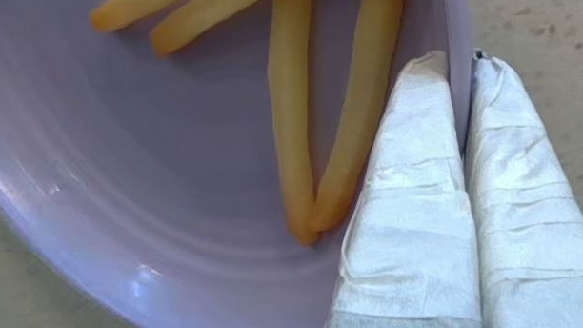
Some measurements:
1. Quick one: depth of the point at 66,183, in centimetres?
22.0
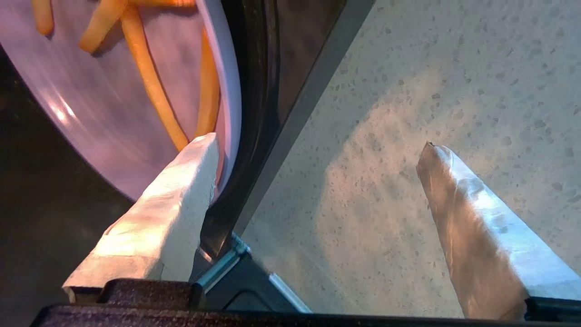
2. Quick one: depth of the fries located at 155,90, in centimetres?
18.5
